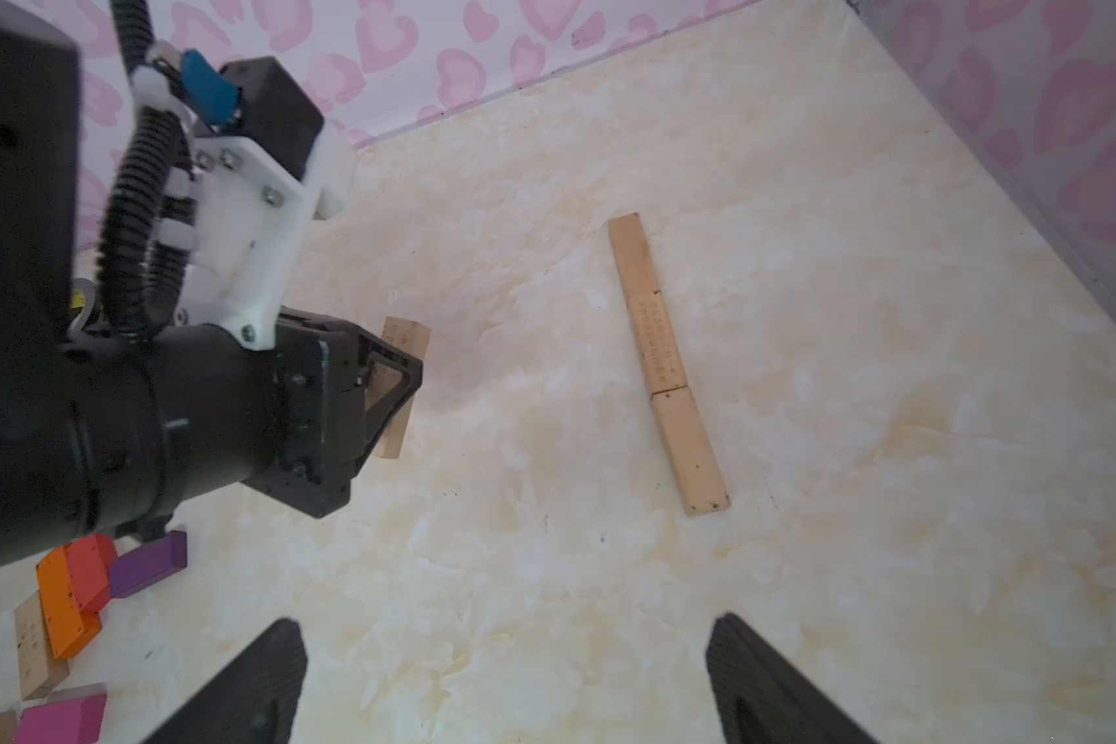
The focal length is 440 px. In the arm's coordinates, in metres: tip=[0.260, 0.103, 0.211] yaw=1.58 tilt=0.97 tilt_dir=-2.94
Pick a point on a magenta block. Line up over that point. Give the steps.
Magenta block: at (59, 726)
Where the gripper would land: (589, 639)
Error right in the image: about -0.382 m
Error up in the image: about -0.055 m
Image right, in the arm's axes = (cos(yaw), sin(yaw)) = (cos(1.58), sin(1.58)) = (-0.009, 1.000)
Image up, in the arm's axes = (-sin(yaw), cos(yaw)) = (-1.000, -0.009)
Move = error right * image right + error up * image up = -0.382 * (-0.009, 1.000) + (-0.055) * (-1.000, -0.009) = (0.058, -0.382) m
New position = tip + move = (0.260, 0.103) + (0.058, -0.382) = (0.318, -0.279) m
Length of the move = sqrt(0.058^2 + (-0.382)^2) = 0.386 m
Lined up before moving (within 0.02 m)? 0.386 >= 0.02, so no
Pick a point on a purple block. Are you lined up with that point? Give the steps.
Purple block: at (147, 563)
Where the gripper would land: (589, 639)
Error right in the image: about -0.345 m
Error up in the image: about 0.047 m
Image right, in the arm's axes = (cos(yaw), sin(yaw)) = (cos(1.58), sin(1.58)) = (-0.009, 1.000)
Image up, in the arm's axes = (-sin(yaw), cos(yaw)) = (-1.000, -0.009)
Move = error right * image right + error up * image up = -0.345 * (-0.009, 1.000) + 0.047 * (-1.000, -0.009) = (-0.044, -0.345) m
New position = tip + move = (0.260, 0.103) + (-0.044, -0.345) = (0.216, -0.242) m
Length of the move = sqrt((-0.044)^2 + (-0.345)^2) = 0.348 m
Lined up (within 0.02 m)? 0.348 >= 0.02, so no
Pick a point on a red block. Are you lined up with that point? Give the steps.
Red block: at (89, 566)
Where the gripper would land: (589, 639)
Error right in the image: about -0.403 m
Error up in the image: about 0.047 m
Image right, in the arm's axes = (cos(yaw), sin(yaw)) = (cos(1.58), sin(1.58)) = (-0.009, 1.000)
Image up, in the arm's axes = (-sin(yaw), cos(yaw)) = (-1.000, -0.009)
Move = error right * image right + error up * image up = -0.403 * (-0.009, 1.000) + 0.047 * (-1.000, -0.009) = (-0.043, -0.403) m
New position = tip + move = (0.260, 0.103) + (-0.043, -0.403) = (0.217, -0.300) m
Length of the move = sqrt((-0.043)^2 + (-0.403)^2) = 0.405 m
Lined up (within 0.02 m)? 0.405 >= 0.02, so no
